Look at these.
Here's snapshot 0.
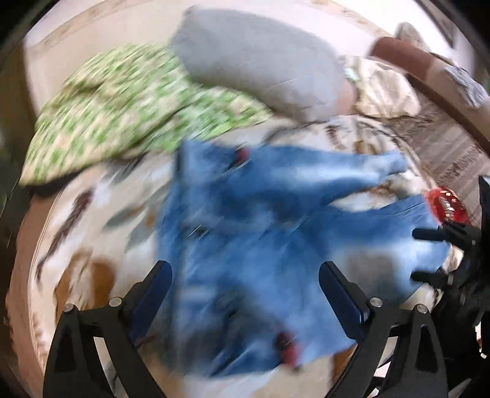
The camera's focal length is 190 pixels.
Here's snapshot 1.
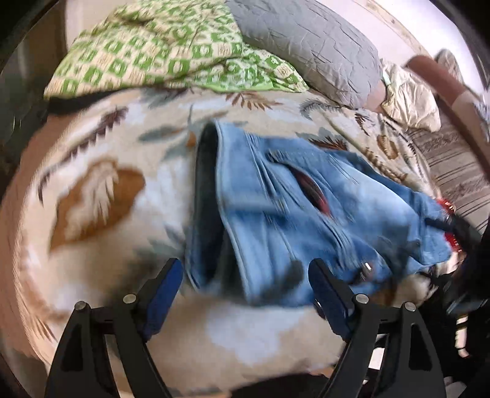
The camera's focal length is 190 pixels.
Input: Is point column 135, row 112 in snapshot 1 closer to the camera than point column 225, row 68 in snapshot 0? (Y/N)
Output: Y
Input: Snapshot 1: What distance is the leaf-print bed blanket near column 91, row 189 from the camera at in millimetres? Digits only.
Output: 172
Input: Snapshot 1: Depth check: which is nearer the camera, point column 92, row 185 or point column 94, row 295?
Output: point column 94, row 295
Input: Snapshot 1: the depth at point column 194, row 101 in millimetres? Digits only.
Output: 304
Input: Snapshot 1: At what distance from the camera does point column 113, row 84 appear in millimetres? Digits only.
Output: 249
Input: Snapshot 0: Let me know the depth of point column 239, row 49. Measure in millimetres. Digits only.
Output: 375
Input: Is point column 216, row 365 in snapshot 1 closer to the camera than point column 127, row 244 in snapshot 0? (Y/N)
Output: Y
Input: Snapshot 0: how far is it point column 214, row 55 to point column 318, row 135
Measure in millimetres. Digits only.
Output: 364
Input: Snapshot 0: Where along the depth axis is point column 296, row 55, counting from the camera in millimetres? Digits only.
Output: 400
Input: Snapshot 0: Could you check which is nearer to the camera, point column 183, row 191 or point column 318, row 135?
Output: point column 183, row 191
